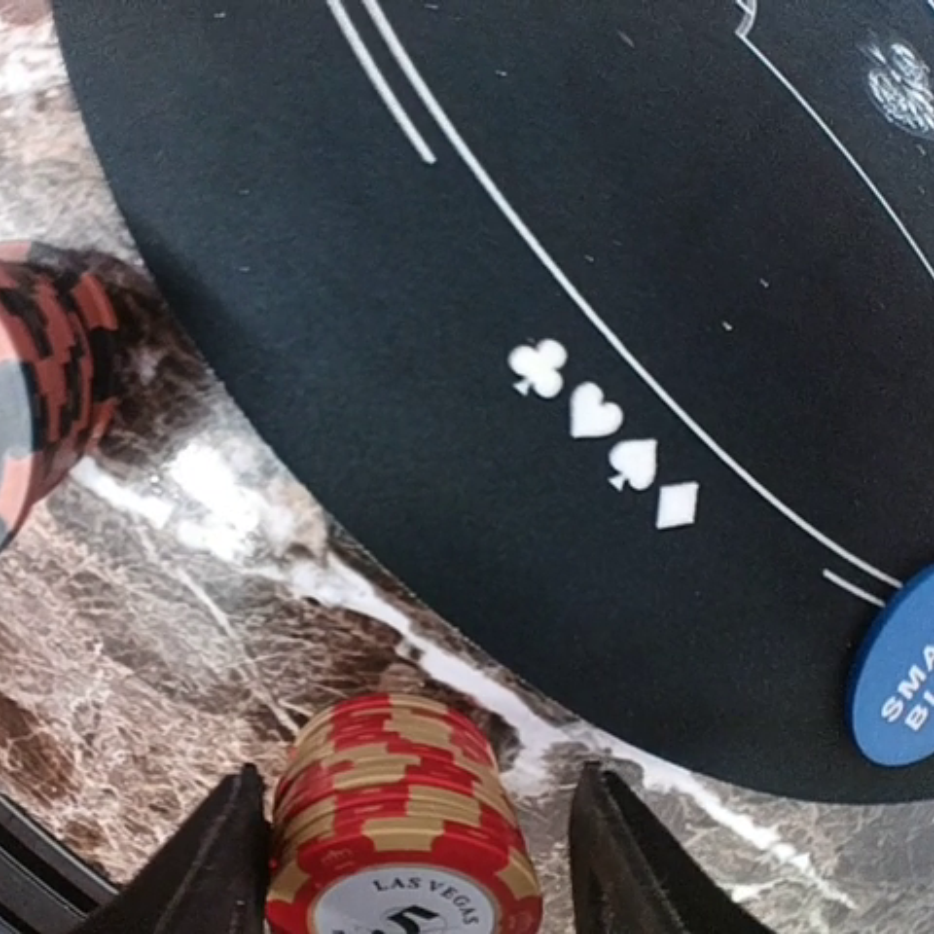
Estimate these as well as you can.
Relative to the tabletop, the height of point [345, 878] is 3.8 cm.
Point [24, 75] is 0.0 cm above the tabletop.
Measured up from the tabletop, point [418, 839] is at 3.6 cm.
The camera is 10.2 cm above the tabletop.
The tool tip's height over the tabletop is 2.0 cm.
